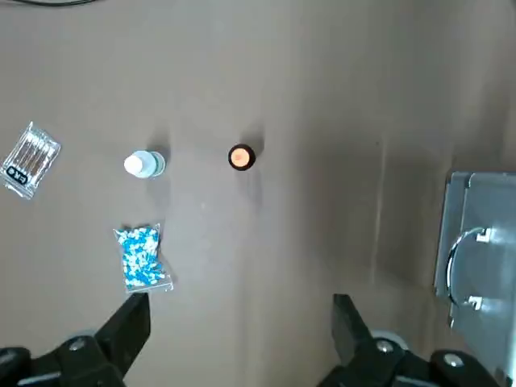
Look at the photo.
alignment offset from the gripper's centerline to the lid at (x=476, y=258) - right by 12.1 inches and down by 2.7 inches
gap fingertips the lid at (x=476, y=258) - 16.5 inches
